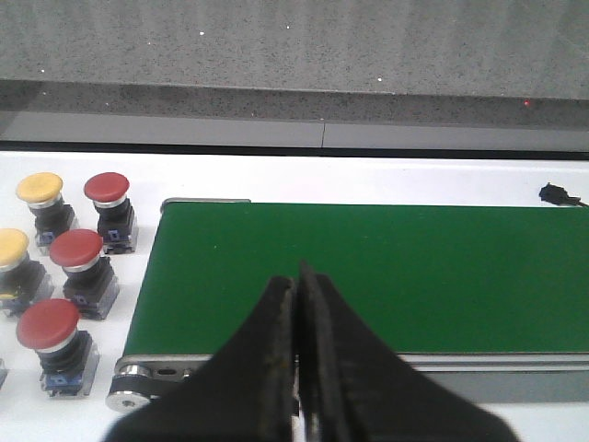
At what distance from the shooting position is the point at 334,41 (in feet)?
2.07

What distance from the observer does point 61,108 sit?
532 mm

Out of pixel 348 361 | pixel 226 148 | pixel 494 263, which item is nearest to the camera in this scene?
pixel 348 361

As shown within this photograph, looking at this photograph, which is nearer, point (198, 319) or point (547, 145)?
point (198, 319)

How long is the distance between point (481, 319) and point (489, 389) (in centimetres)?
5.8

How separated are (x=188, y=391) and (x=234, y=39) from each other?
0.61 m

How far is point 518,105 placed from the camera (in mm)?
543

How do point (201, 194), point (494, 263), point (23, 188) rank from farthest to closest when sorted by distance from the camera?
point (201, 194) > point (23, 188) > point (494, 263)

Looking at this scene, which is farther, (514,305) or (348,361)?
(514,305)

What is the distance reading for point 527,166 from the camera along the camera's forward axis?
597mm

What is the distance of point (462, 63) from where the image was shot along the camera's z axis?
59.8 cm

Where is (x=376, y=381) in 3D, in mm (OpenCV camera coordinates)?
(12, 27, 69)

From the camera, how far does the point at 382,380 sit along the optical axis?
69 mm

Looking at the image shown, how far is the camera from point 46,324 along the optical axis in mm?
305

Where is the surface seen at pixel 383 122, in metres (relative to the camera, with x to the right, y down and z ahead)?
(0.110, -0.097, 0.563)

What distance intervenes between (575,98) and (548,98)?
0.03 meters

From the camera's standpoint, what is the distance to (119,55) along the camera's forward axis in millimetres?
558

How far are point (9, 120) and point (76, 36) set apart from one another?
0.14 meters

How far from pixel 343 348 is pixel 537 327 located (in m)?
0.30

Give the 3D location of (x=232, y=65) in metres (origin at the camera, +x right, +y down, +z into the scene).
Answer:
(-0.077, -0.165, 0.556)

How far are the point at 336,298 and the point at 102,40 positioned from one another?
59.4 cm

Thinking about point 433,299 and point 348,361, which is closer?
point 348,361

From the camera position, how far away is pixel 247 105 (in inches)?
21.05
